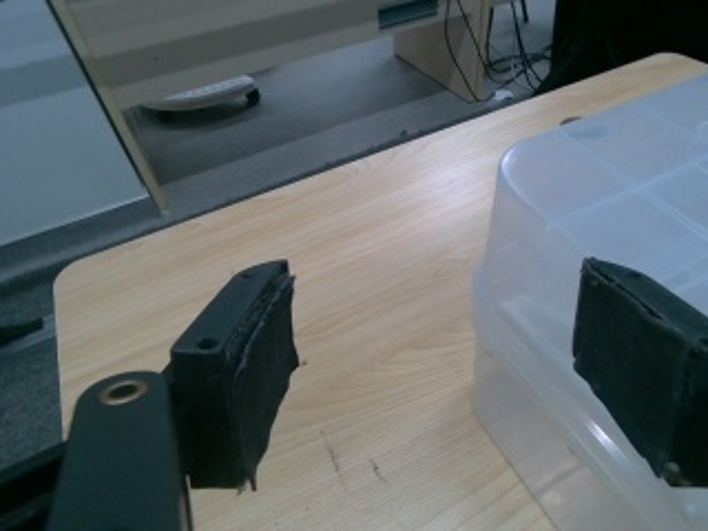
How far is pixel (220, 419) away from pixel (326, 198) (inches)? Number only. 16.4
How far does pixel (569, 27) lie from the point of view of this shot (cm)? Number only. 139.1
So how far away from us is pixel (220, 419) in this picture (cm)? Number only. 7.2
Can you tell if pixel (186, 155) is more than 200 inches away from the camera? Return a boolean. false
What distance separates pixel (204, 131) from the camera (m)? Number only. 1.826
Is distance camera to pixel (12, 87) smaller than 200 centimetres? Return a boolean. true
